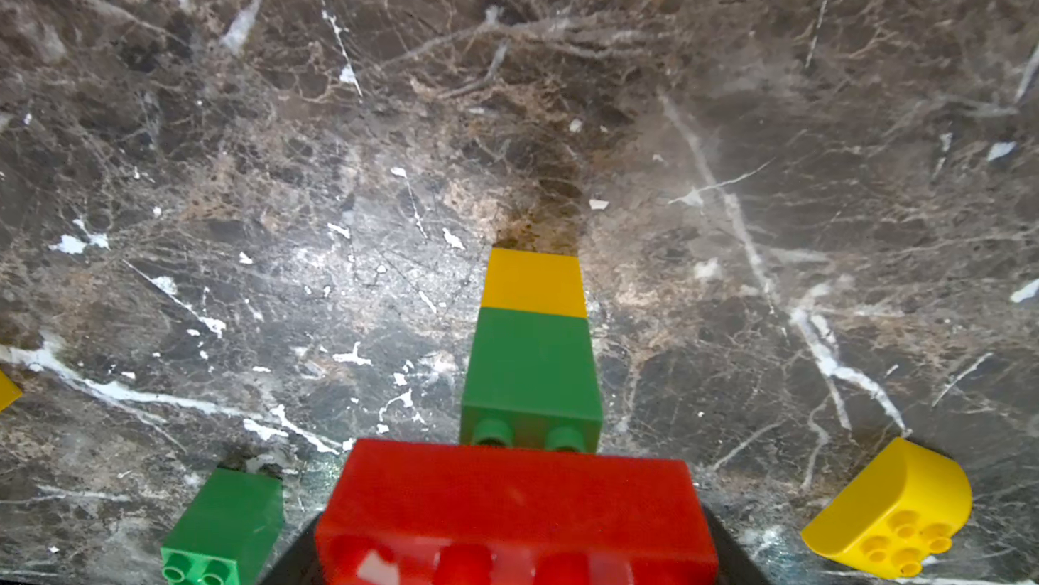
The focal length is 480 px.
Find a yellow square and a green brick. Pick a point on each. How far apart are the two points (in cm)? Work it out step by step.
Yellow square: at (531, 280), depth ~ 15.3 cm
Green brick: at (531, 390), depth ~ 11.0 cm
Gap across the image ~ 2.2 cm
Depth gap = 15.3 - 11.0 = 4.3 cm
Straight-line distance = sqrt(gap across the image**2 + depth gap**2) = sqrt(2.2**2 + 4.3**2) = 4.8 cm
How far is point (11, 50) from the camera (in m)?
0.153
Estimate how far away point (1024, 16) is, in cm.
13.5
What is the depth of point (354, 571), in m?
0.073
